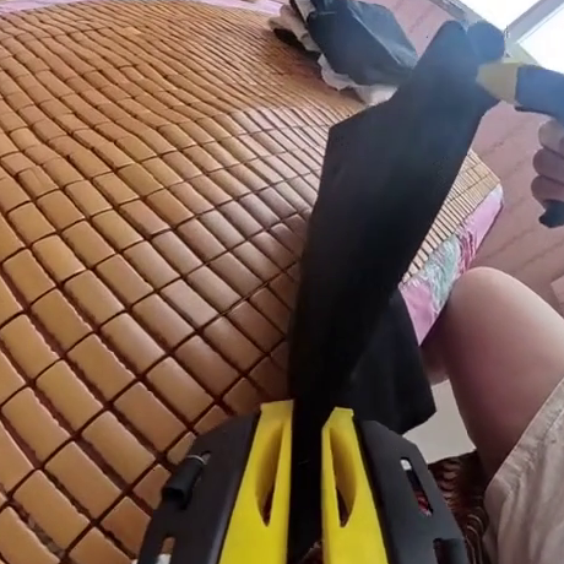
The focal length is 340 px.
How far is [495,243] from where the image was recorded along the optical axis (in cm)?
166.2

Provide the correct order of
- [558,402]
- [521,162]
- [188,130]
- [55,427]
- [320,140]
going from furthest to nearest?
[521,162] > [320,140] > [188,130] > [558,402] > [55,427]

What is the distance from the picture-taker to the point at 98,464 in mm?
149

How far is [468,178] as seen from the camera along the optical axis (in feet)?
2.616

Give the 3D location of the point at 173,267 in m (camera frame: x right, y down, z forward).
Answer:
(-0.077, -0.013, 0.248)

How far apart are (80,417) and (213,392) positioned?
8.0 cm

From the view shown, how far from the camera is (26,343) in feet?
0.562

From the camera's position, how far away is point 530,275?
157.7cm

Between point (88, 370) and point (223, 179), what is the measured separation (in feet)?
0.715

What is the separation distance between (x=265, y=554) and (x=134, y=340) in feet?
0.558

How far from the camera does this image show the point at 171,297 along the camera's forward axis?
231 mm

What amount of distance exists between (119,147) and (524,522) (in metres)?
0.502

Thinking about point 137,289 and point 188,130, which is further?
point 188,130

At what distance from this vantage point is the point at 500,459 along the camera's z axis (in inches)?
11.43

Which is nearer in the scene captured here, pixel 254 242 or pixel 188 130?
pixel 254 242

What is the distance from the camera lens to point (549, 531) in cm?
17.3

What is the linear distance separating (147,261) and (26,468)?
0.153 metres

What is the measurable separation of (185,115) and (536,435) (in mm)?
504

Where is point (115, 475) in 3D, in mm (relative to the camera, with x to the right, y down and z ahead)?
(-90, 92, 149)

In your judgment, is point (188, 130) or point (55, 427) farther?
point (188, 130)

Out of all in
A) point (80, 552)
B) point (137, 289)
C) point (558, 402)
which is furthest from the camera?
point (558, 402)

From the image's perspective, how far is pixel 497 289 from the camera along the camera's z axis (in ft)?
1.446

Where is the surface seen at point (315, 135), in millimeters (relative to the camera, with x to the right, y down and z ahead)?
(43, -213, 493)
